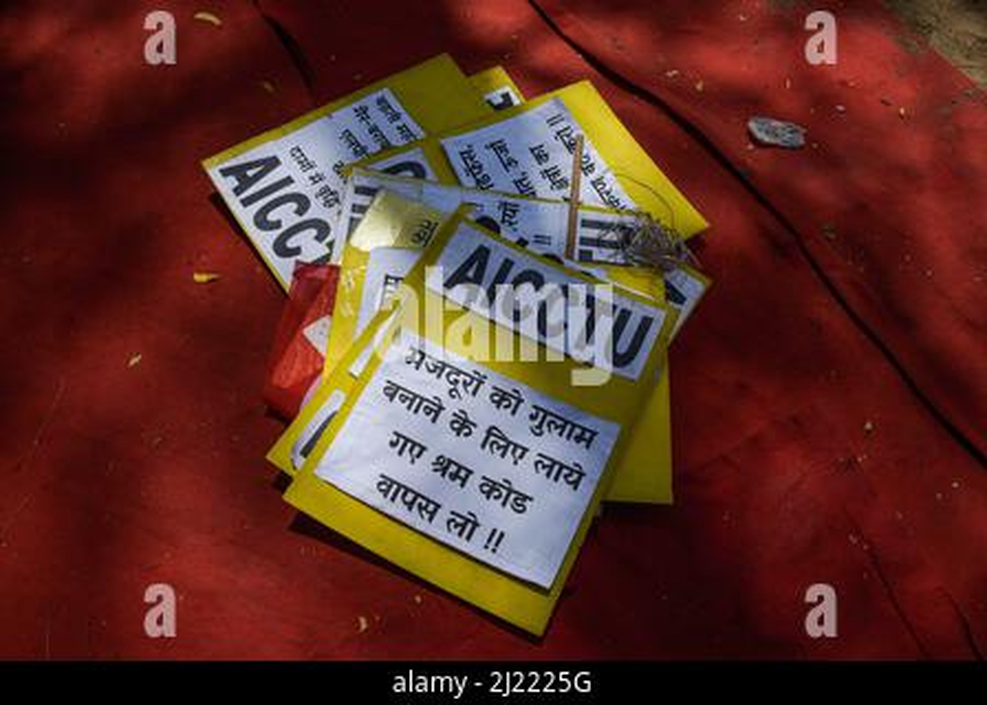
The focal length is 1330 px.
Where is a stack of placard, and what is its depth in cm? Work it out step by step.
Location: (470, 324)
Opposite edges: (413, 69), (536, 633)
Size in the image = √((536 - 413)² + (633 - 69)²) = 577 px
Actual size ≈ 69.6 cm
Distance = focal length · actual size / size in the image = 1330 · 69.6 / 577 = 160.4 cm
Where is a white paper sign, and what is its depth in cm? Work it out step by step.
Location: (470, 459)
Opposite edges: (353, 408), (587, 505)
Size in the image = √((587 - 353)² + (505 - 408)²) = 253 px
Actual size ≈ 29.3 cm
Distance = focal length · actual size / size in the image = 1330 · 29.3 / 253 = 154.0 cm
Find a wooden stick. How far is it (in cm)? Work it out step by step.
Location: (573, 197)
Opposite edges: (569, 258), (580, 135)
Size in the image = √((580 - 569)² + (258 - 135)²) = 123 px
Actual size ≈ 16.0 cm
Distance = focal length · actual size / size in the image = 1330 · 16.0 / 123 = 173.0 cm
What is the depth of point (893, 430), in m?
1.661
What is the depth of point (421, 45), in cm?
191.4
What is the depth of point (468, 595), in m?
1.520
